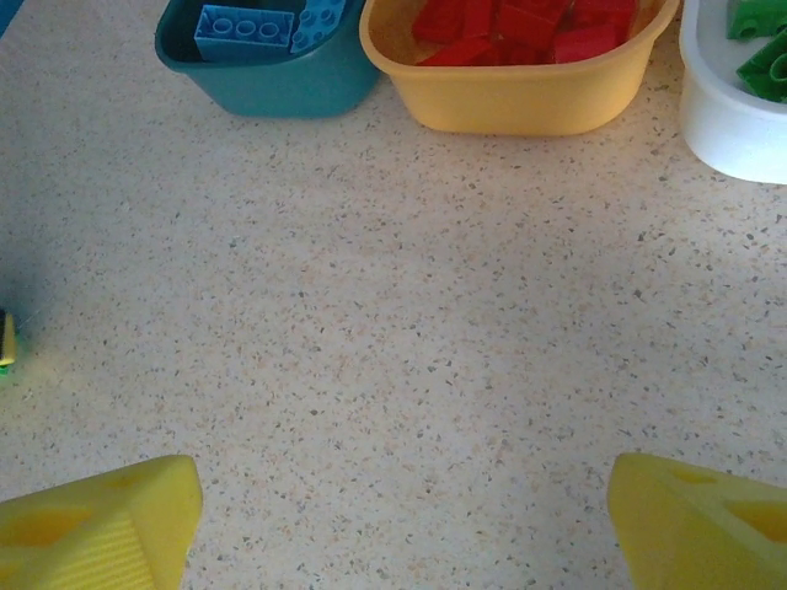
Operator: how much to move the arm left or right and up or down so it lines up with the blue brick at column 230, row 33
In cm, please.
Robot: left by 11.6 cm; up by 9.1 cm
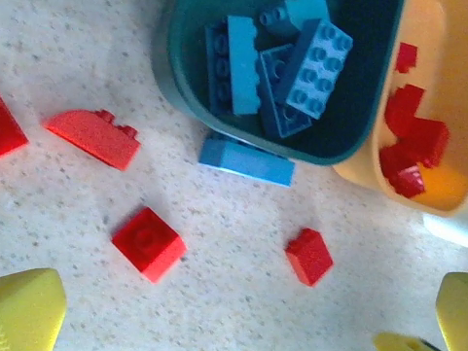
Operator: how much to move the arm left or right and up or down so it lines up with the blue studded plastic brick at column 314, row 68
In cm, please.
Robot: right by 4.4 cm; up by 0.5 cm
